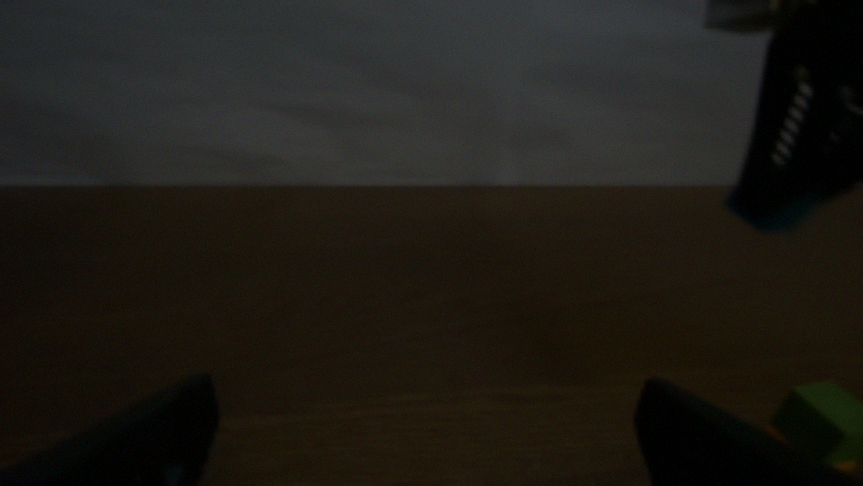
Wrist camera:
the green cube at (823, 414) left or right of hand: Right
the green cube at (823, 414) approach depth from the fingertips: 9.6 centimetres
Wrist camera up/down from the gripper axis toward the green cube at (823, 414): Down
